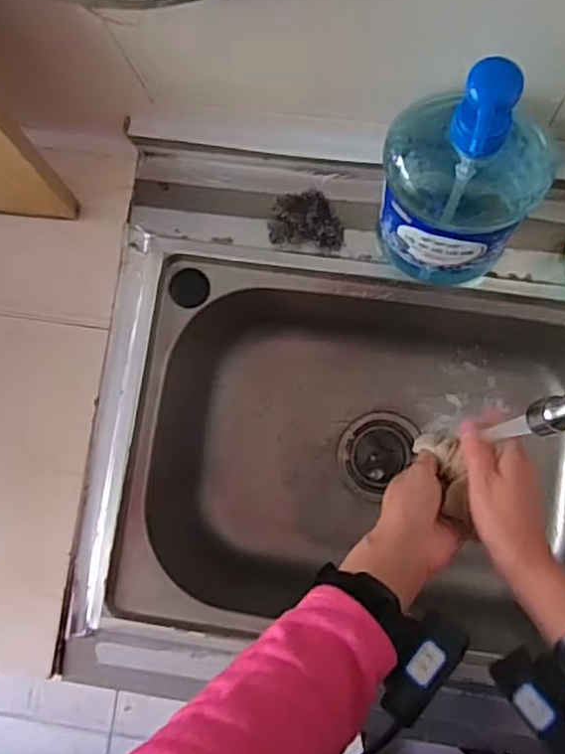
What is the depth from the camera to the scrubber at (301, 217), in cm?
64.0
